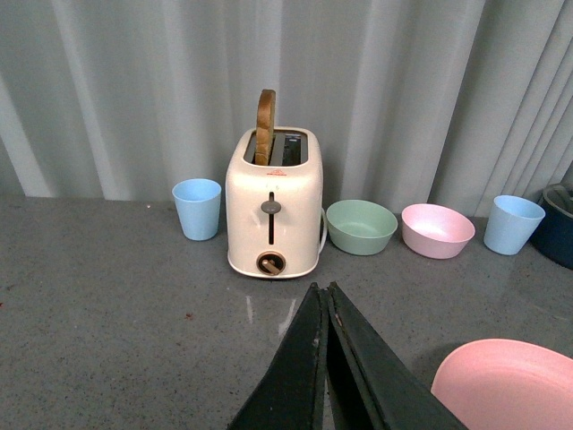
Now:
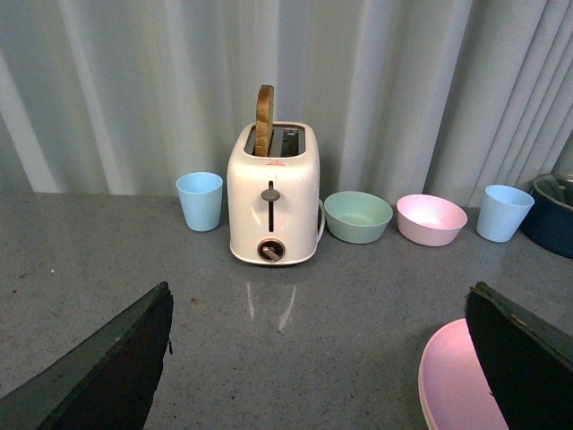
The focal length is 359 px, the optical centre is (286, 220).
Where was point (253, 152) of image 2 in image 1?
[253, 160]
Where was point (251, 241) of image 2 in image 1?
[250, 254]
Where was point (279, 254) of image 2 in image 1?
[279, 268]
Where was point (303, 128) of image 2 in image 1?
[305, 135]
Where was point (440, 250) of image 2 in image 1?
[447, 263]
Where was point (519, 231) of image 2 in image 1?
[528, 244]
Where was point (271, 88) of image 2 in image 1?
[273, 92]
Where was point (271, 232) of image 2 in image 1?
[271, 245]
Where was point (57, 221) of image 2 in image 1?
[49, 228]
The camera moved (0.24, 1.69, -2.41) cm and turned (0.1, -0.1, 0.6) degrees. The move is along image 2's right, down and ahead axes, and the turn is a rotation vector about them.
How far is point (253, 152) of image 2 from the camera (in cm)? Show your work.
Same point in image 1: (253, 160)
Lens distortion: small
With the camera's turn undone = (253, 160) rotated by (-0.1, 0.1, -0.6) degrees = (253, 161)
Parallax in y = 161 - 152 = 9 px, too small to triangulate
Estimated depth ≈ 51.9 cm
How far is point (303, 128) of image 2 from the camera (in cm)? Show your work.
Same point in image 1: (305, 135)
Lens distortion: small
With the camera's turn undone = (305, 135) rotated by (-0.1, 0.1, -0.6) degrees = (305, 135)
Parallax in y = 135 - 128 = 7 px, too small to triangulate
Estimated depth ≈ 61.7 cm
